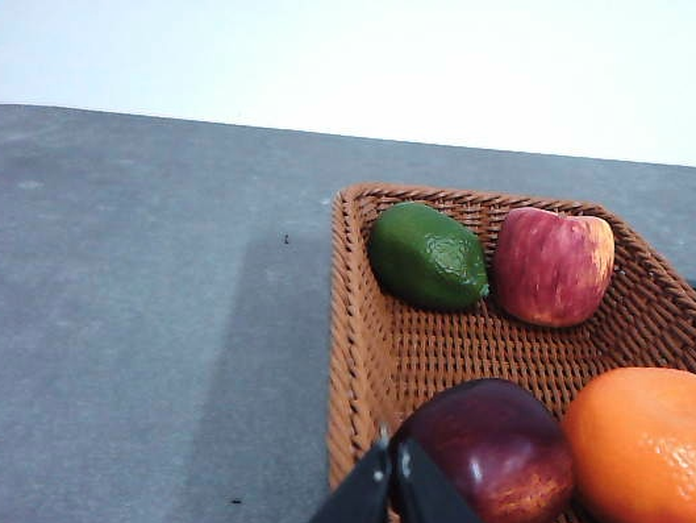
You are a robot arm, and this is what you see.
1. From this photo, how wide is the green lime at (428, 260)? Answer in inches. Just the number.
2.2
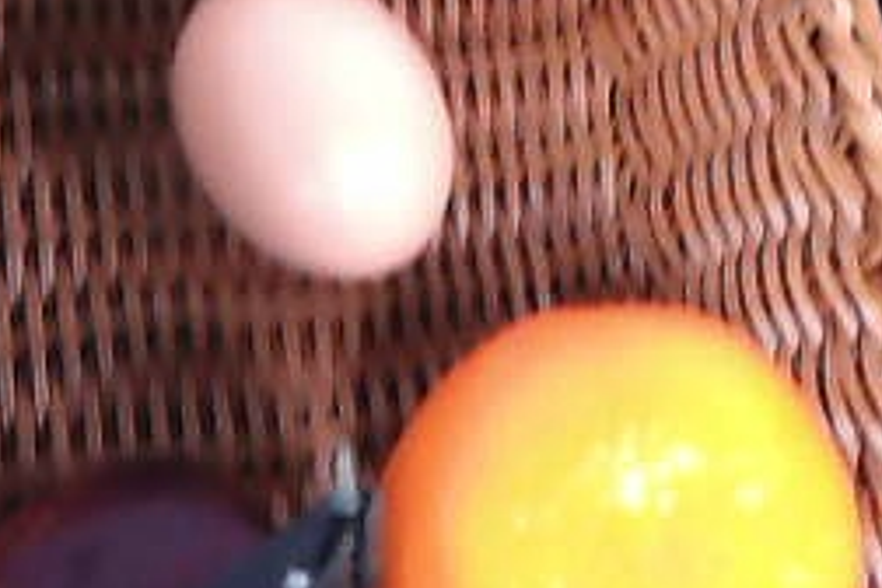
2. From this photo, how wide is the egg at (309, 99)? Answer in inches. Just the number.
2.2
